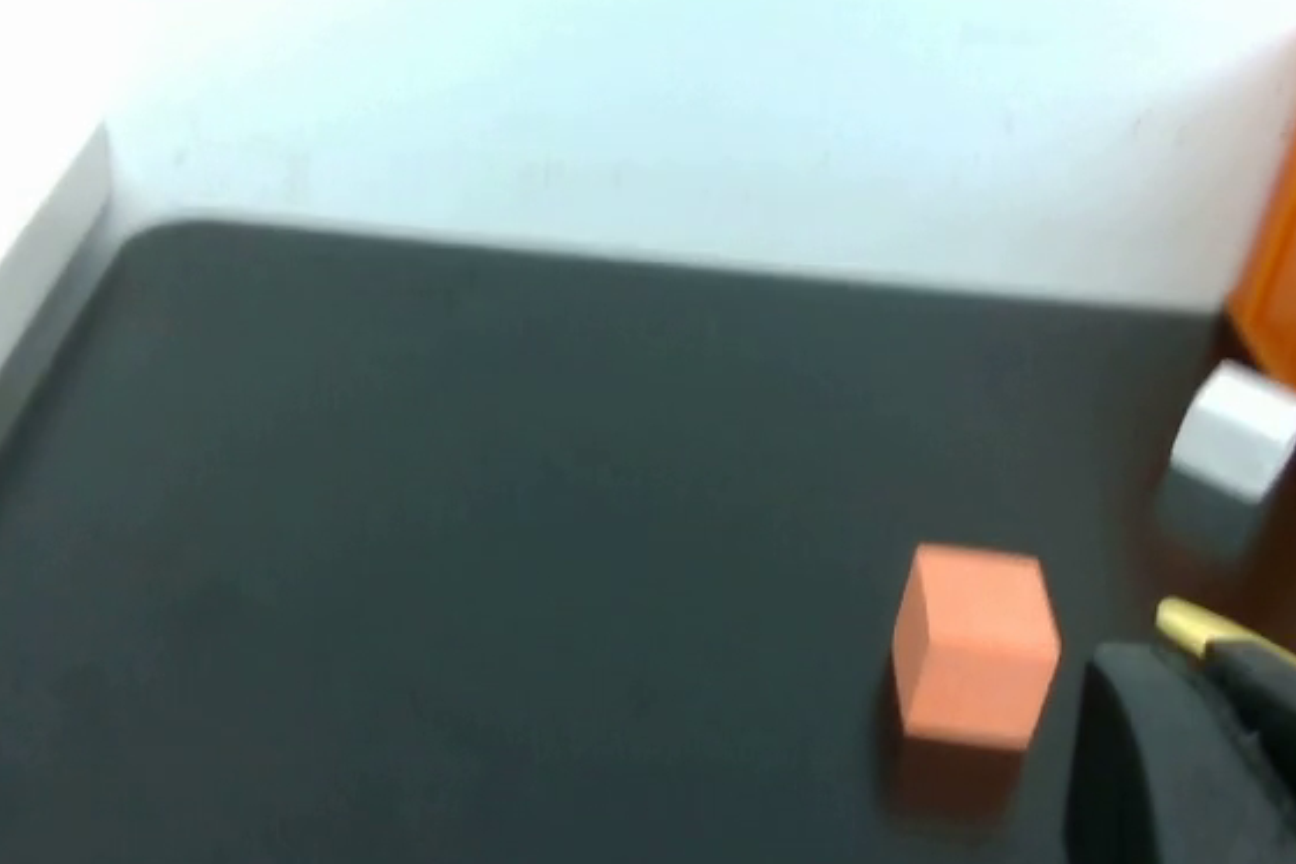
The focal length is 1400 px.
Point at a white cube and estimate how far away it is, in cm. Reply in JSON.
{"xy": [1239, 435], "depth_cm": 52.2}
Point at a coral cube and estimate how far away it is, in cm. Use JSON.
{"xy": [976, 644], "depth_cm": 39.0}
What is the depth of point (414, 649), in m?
0.420
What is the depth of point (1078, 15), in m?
0.581
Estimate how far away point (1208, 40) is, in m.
0.586
